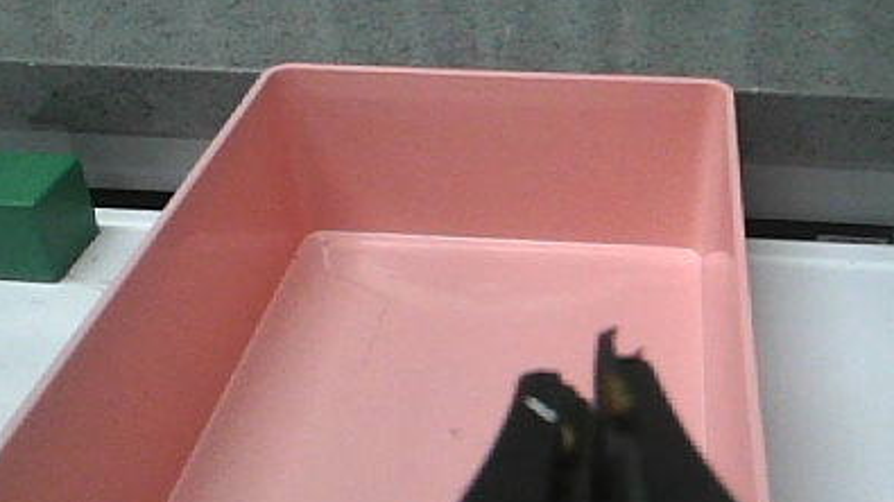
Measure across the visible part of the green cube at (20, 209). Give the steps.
Actual span ≈ 6.8 cm
Opposite edges: (20, 152), (20, 279)
Apparent span = 279 − 152 = 127 px
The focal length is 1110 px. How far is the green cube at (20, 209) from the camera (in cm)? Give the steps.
Depth = focal length × actual span / apparent span = 1110 × 6.8 / 127 = 59.4 cm
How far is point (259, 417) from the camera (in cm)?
49.6
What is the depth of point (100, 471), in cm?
40.2
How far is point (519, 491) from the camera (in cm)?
8.7
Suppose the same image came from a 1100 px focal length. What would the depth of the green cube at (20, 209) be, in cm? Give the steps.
Depth = focal length × actual span / apparent span = 1100 × 6.8 / 127 = 58.9 cm
